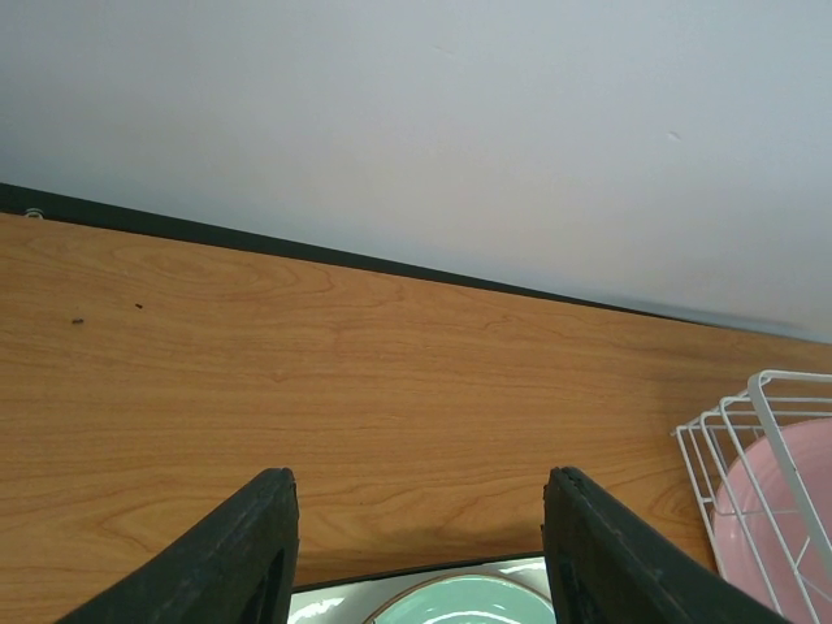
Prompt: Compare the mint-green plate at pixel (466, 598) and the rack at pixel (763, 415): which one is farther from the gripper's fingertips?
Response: The rack

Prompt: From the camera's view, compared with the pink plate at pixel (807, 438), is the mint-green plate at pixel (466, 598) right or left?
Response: Left

